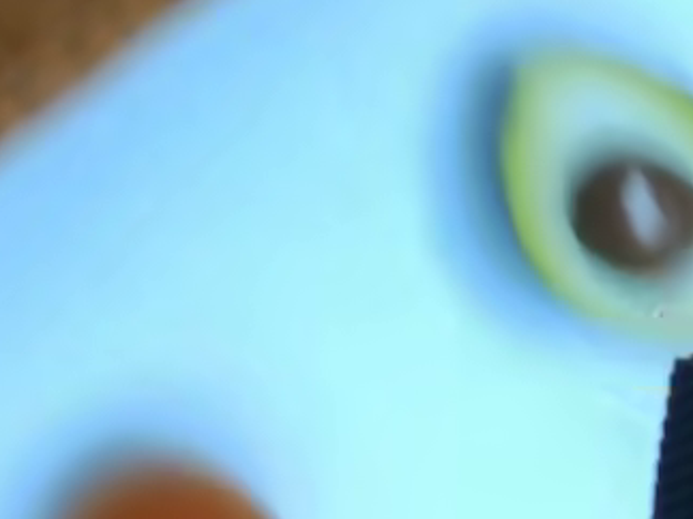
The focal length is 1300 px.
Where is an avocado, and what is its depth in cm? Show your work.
Pixel: (638, 196)
Edge pixels: (616, 328), (658, 79)
Apparent size = sqrt((658 - 616)^2 + (328 - 79)^2) = 253 px
Actual size: about 6.8 cm
Distance from the camera = focal length * actual size / apparent size = 1300 * 6.8 / 253 = 34.9 cm
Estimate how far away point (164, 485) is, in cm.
32.3
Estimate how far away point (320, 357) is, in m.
0.34
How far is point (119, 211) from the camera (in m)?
0.33
